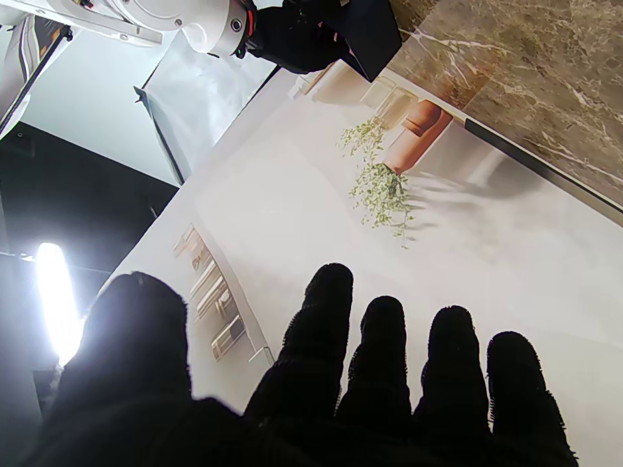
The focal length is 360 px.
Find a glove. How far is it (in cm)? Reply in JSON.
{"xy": [290, 40], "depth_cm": 44.4}
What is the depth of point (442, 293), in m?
0.640
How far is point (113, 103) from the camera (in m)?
2.547
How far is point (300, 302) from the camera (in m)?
0.824
